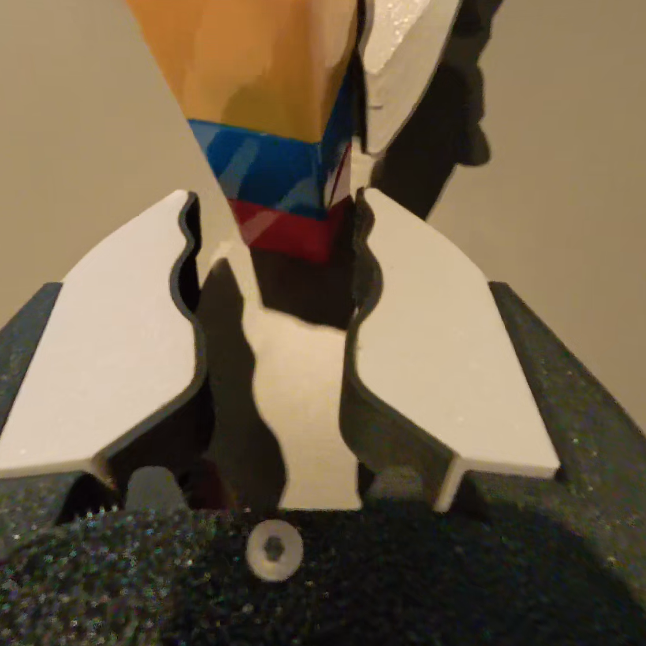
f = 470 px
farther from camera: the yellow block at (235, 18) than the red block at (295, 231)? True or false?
false
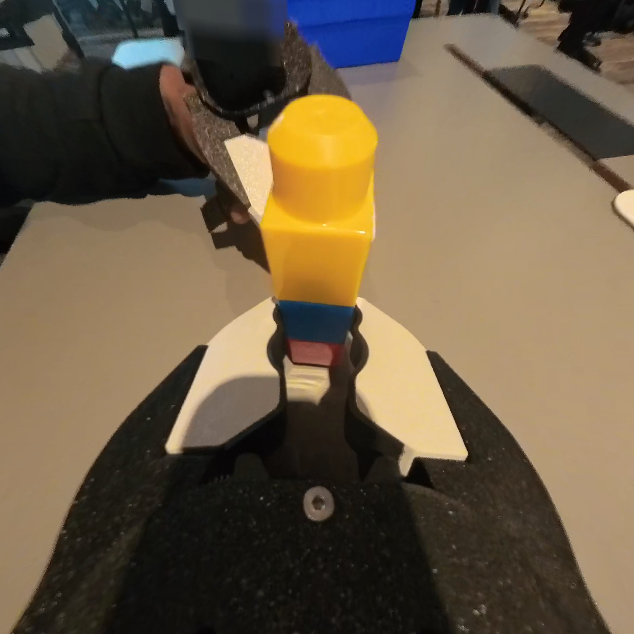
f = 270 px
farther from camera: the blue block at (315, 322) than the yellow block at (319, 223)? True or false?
true
